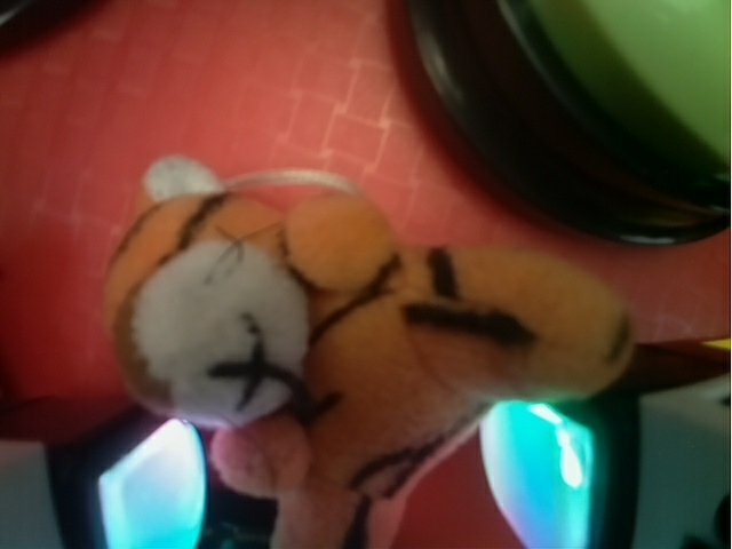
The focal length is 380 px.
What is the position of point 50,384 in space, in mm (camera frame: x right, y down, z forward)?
(-62, 22, 74)

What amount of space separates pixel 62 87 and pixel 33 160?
0.02 metres

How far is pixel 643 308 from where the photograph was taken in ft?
0.26

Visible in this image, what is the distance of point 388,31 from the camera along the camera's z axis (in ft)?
0.23

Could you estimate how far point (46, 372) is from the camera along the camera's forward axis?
0.07 m

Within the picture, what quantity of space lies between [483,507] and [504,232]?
57 mm

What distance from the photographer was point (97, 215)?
7.1cm

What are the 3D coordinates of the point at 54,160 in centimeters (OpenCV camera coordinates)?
(-5.8, -2.4, 7.0)

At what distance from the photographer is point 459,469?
0.248 feet

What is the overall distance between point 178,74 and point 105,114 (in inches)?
0.64

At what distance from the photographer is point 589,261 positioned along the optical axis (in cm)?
7.7

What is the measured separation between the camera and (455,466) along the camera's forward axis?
7.5 cm

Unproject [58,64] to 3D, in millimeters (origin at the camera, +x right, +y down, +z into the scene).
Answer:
(-57, -43, 68)

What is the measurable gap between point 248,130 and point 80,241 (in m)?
0.04

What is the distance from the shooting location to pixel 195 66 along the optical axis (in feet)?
0.23

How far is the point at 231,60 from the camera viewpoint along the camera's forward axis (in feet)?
0.23
